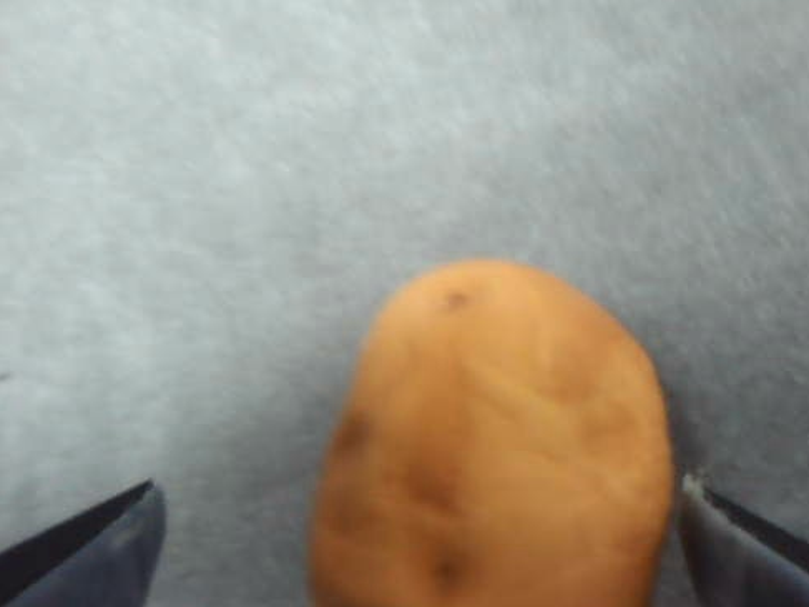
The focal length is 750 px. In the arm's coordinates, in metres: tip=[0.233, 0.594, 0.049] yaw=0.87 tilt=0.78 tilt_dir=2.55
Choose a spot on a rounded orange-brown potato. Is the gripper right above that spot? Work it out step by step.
Rounded orange-brown potato: pixel (497, 483)
Spot straight below the gripper: (434, 499)
Offset right in the image ≈ 0.011 m
Offset up in the image ≈ -0.004 m
Image right, in the arm's axes = (cos(yaw), sin(yaw)) = (cos(0.87), sin(0.87)) = (0.645, 0.764)
Image up, in the arm's axes = (-sin(yaw), cos(yaw)) = (-0.764, 0.645)
Move = offset right * image right + offset up * image up = 0.011 * (0.645, 0.764) + (-0.004) * (-0.764, 0.645) = (0.010, 0.006) m
Goal = tip + move = (0.233, 0.594) + (0.010, 0.006) = (0.243, 0.600) m
Distance to move = sqrt(0.010^2 + 0.006^2) = 0.012 m
Lined up (within 0.02 m)? 0.012 < 0.02, so yes
